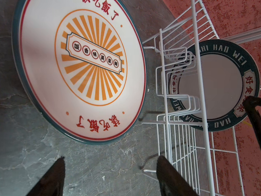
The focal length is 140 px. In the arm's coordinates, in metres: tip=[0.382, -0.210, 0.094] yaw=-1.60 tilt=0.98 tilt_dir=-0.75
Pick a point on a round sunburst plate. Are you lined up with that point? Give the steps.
Round sunburst plate: pixel (80, 54)
Where the gripper would land if lowered vertically: (55, 147)
Offset right in the picture ≈ 0.016 m
Offset up in the picture ≈ 0.102 m
Picture right, in the arm's axes = (cos(yaw), sin(yaw)) = (cos(-1.60), sin(-1.60)) = (-0.029, -1.000)
Picture up, in the arm's axes = (-sin(yaw), cos(yaw)) = (1.000, -0.029)
Move = offset right × picture right + offset up × picture up = 0.016 × (-0.029, -1.000) + 0.102 × (1.000, -0.029) = (0.102, -0.019) m
New position = tip + move = (0.382, -0.210) + (0.102, -0.019) = (0.484, -0.229) m
Distance to move = √(0.102² + (-0.019)²) = 0.104 m
Lined up (within 0.02 m)? 0.104 ≥ 0.02, so no
